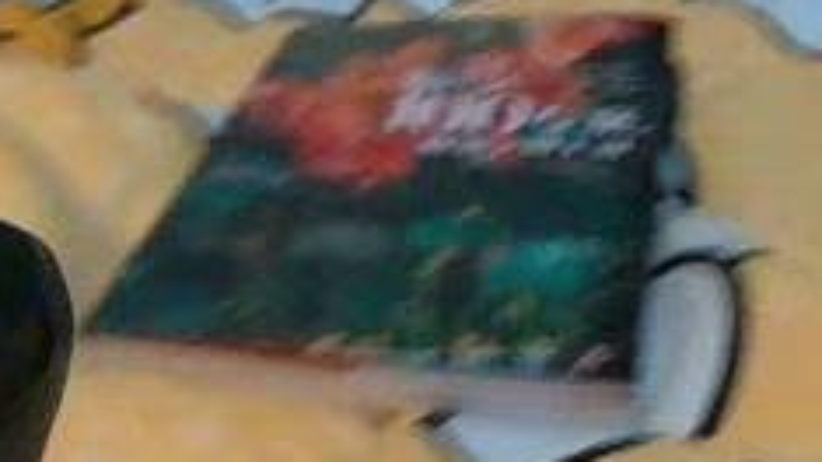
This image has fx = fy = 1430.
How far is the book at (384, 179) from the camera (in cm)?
42.7
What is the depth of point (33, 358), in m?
0.097
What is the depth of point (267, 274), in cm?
37.8
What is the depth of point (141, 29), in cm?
53.7
